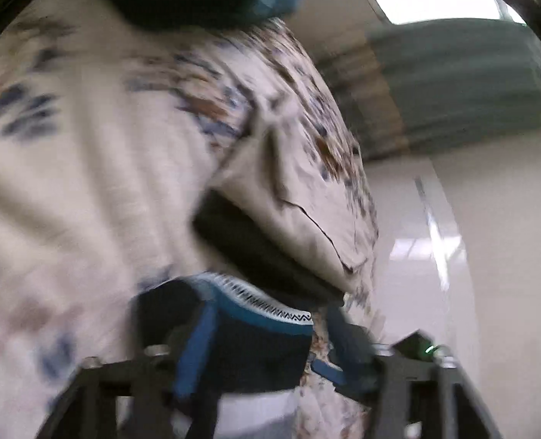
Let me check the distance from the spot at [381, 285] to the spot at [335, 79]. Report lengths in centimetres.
roughly 118.8cm

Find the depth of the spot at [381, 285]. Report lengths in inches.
It's 40.1in away.

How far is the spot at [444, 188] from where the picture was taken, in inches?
45.8in or so.

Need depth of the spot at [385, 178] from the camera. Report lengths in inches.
Looks like 54.7in.

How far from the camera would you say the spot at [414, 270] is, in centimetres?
That's 98.4cm.

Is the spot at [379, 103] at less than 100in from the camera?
yes

